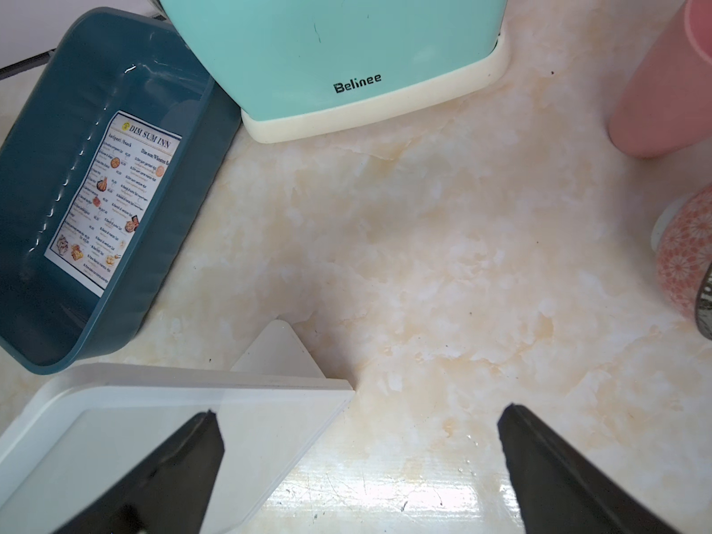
Q1. Find out if the spot at pixel (164, 214) is farther than 10 centimetres from the camera
A1. yes

Q2. Find out if the spot at pixel (430, 59) is farther than 20 centimetres from the camera
A2. yes

Q3. Find out if the spot at pixel (65, 192) is farther than 90 centimetres from the camera
A3. no

Q4. Find out if the spot at pixel (138, 153) is farther than 79 centimetres from the camera
A4. no

Q5. Find out if the spot at pixel (491, 357) is farther than 60 centimetres from the camera
A5. no

